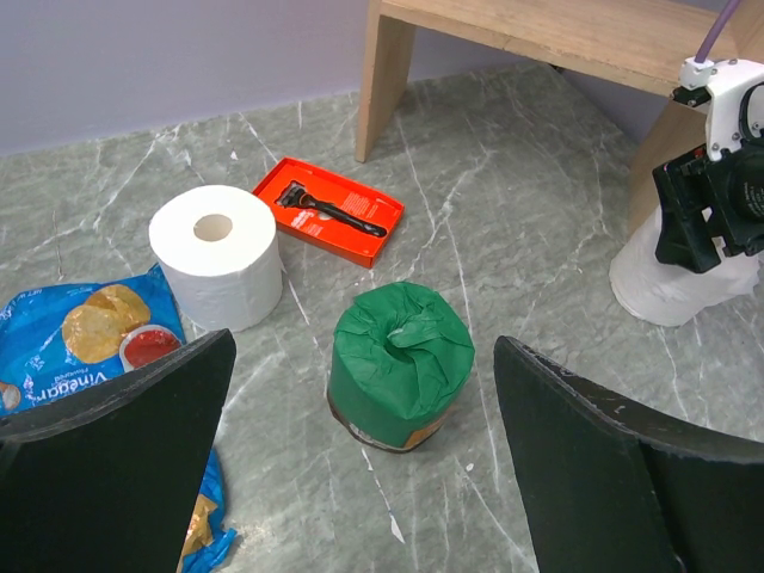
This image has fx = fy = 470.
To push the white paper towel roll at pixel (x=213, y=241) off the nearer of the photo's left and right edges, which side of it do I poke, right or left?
right

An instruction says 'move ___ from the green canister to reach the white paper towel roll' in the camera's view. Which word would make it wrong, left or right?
right

